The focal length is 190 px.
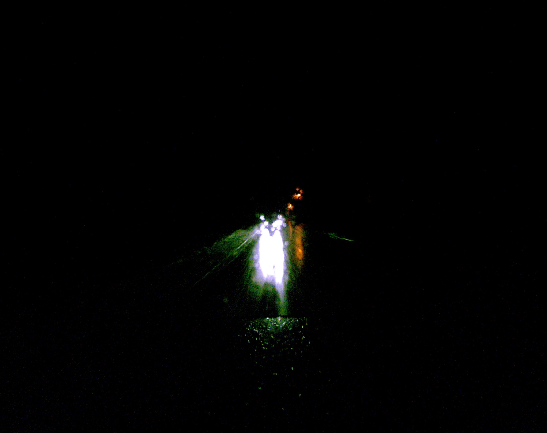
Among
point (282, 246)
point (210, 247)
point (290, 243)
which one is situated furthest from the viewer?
point (290, 243)

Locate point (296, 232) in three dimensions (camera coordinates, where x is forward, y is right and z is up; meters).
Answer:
(20.76, 2.36, -1.44)

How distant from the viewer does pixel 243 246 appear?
10971 millimetres

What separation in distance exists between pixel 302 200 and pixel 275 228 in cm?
2583

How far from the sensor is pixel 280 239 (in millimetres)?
14136

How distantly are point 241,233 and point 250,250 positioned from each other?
858 centimetres

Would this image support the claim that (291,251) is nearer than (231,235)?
Yes

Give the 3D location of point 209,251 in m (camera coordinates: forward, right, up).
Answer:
(9.17, -3.10, -1.57)

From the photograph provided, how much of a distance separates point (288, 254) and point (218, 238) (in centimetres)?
740

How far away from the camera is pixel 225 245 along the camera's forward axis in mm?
11018

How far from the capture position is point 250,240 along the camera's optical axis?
45.5 feet

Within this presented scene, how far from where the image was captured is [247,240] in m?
13.3

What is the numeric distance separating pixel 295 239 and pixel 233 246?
5.09 meters

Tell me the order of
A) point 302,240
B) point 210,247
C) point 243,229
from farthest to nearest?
point 243,229, point 302,240, point 210,247

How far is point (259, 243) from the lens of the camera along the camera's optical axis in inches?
492

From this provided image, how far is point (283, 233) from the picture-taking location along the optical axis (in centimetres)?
1936

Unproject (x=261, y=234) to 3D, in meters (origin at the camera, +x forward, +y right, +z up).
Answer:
(18.81, -1.25, -1.53)

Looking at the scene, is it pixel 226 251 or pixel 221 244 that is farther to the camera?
pixel 221 244

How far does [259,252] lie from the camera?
9262 mm

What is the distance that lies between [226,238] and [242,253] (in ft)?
16.9

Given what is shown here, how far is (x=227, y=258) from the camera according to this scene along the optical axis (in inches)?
306

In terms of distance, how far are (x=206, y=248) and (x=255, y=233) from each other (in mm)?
9601

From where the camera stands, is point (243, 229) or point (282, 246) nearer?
point (282, 246)
